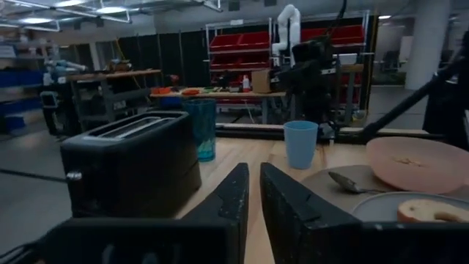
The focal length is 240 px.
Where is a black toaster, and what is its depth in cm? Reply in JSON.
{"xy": [130, 162], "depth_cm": 31.8}
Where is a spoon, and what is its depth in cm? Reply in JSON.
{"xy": [349, 185], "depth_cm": 45.3}
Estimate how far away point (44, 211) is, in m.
1.70
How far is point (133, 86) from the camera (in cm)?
424.4
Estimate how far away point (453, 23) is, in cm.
435.5
